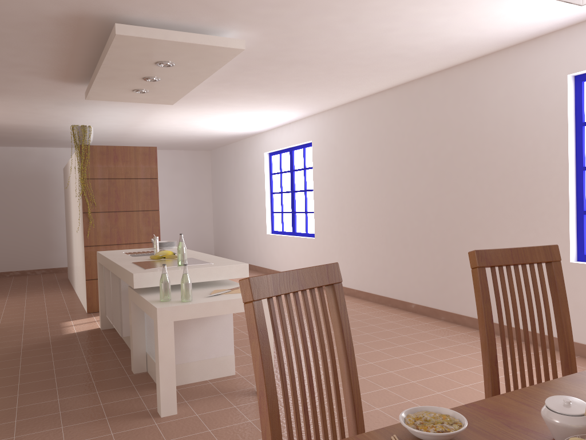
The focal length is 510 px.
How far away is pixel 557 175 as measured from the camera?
3980 millimetres

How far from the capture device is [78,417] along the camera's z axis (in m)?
3.02

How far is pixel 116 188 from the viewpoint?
6.17m

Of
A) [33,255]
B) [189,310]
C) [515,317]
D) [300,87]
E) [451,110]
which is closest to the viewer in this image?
[515,317]

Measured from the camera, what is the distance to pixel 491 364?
5.13 ft

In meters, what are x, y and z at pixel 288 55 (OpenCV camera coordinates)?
(-0.04, -1.41, 4.34)

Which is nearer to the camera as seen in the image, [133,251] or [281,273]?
[281,273]

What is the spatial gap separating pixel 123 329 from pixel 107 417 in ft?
4.47

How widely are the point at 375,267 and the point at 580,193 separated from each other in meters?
2.68

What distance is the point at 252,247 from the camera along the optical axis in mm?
9597

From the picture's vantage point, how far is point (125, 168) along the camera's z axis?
622 centimetres

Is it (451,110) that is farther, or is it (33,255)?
(33,255)

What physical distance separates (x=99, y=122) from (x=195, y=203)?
4214 mm

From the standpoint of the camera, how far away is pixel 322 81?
532 cm

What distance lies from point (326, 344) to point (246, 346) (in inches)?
27.2

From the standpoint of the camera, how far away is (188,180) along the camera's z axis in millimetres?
11369

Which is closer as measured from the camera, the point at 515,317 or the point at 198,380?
the point at 515,317

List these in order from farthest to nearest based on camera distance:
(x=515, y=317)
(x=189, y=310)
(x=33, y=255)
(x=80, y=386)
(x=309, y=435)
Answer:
1. (x=33, y=255)
2. (x=80, y=386)
3. (x=189, y=310)
4. (x=515, y=317)
5. (x=309, y=435)

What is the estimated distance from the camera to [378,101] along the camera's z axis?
19.6 ft

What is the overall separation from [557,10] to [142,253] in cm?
398

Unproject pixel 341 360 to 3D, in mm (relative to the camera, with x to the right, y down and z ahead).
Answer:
(130, 378, 1365)

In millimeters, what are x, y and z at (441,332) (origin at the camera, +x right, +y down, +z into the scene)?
(1375, 1036, 4699)

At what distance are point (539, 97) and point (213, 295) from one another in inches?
119
